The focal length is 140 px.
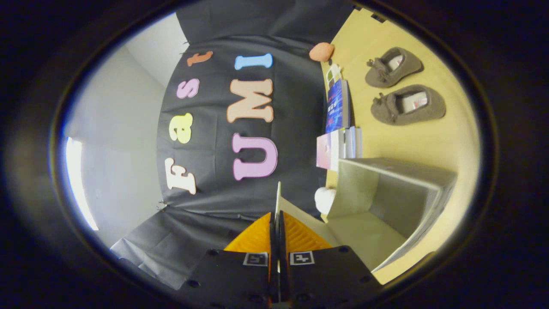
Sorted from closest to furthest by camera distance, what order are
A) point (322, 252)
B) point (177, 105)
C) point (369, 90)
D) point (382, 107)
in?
point (322, 252) → point (382, 107) → point (369, 90) → point (177, 105)

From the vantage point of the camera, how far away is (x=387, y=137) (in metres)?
0.324

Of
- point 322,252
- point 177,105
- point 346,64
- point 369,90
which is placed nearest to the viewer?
point 322,252

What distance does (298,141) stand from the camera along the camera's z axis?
914 millimetres

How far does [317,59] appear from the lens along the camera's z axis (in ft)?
2.003

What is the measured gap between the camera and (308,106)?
0.882 meters

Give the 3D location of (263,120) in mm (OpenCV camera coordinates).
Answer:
(-93, -295, 877)

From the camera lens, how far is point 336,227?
0.296m

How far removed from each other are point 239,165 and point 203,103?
1.906 ft

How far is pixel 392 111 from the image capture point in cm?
24.3

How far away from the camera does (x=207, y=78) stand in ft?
2.612

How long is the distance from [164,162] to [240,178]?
0.663 m

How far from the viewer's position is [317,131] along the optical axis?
912 millimetres

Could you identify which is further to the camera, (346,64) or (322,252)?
(346,64)

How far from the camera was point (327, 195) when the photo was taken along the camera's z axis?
1.958 ft

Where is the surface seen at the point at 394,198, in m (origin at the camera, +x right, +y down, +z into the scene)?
(0.299, 0.111, 0.254)

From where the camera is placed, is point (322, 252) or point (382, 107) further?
point (382, 107)

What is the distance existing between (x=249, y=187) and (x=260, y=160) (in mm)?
229

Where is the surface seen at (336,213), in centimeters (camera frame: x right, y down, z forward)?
(16.7, 17.4, 34.4)

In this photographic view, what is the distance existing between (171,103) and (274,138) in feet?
2.977

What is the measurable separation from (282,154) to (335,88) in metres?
0.567

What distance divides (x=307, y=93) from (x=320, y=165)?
0.592m

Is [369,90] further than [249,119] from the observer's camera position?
No
